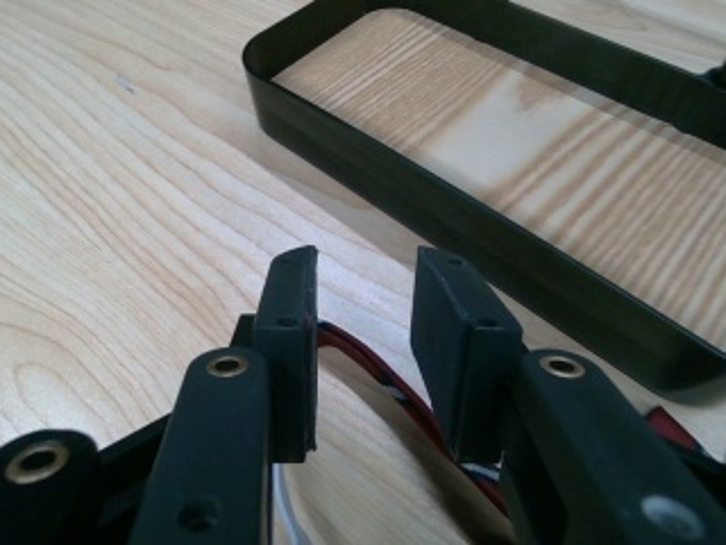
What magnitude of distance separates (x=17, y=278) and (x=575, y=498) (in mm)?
183

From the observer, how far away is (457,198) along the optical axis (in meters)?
0.15

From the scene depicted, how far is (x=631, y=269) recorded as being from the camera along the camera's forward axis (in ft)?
0.52

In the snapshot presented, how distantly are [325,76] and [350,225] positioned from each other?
0.07m

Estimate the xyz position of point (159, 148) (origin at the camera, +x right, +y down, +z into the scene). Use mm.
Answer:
(-84, -51, 199)

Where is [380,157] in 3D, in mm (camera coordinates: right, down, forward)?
(5, -37, 160)

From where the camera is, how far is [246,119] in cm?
20.8

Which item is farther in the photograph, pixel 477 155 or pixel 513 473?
pixel 477 155

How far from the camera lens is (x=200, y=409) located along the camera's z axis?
0.06 meters

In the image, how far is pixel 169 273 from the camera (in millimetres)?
167

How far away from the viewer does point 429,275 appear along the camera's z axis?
3.79 inches

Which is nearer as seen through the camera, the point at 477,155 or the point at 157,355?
the point at 157,355

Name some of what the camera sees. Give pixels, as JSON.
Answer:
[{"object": "red strand", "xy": [380, 378]}]

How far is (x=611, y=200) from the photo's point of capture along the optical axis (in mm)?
173

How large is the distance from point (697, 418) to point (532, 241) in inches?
2.68

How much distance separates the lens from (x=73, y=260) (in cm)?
16.9

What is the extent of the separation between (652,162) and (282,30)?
147 mm

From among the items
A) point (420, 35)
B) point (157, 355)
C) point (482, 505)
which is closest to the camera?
point (482, 505)
